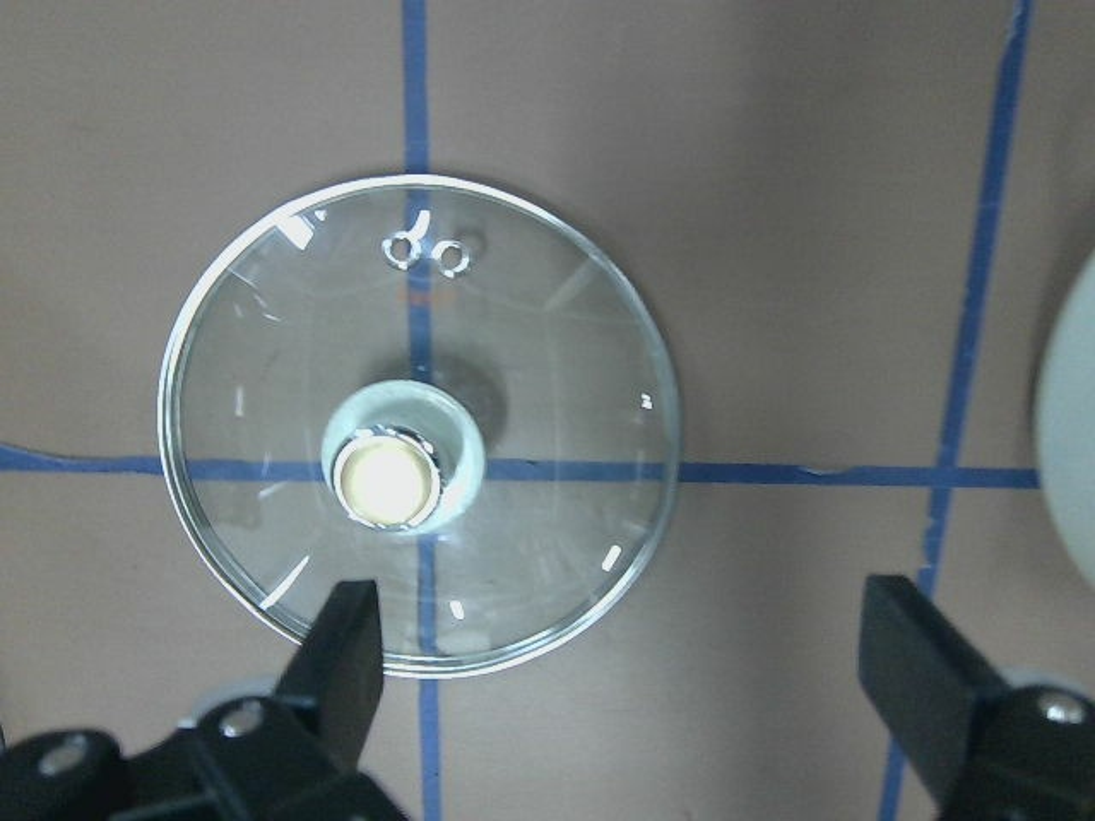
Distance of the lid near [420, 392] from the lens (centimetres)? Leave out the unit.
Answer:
33.3
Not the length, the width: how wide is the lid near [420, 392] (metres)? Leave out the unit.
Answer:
0.238
